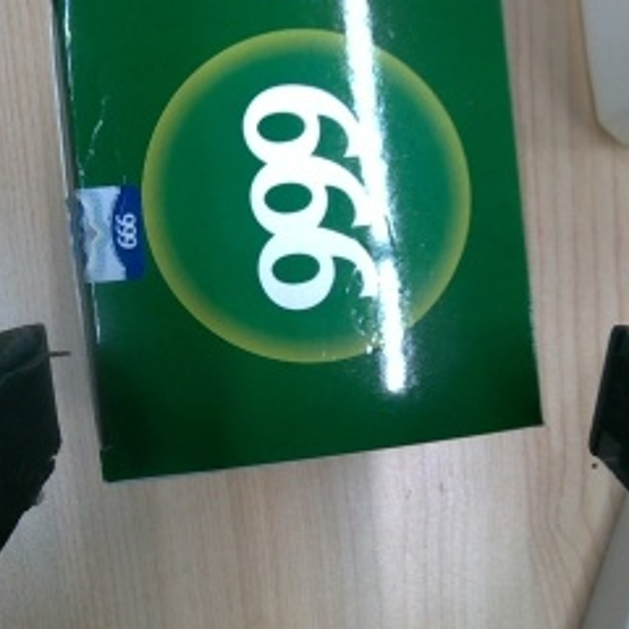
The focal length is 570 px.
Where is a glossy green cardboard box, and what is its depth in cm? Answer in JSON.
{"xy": [300, 237], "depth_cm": 9.3}
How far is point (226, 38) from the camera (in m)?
0.092
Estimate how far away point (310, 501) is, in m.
0.170
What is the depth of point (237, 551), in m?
0.168
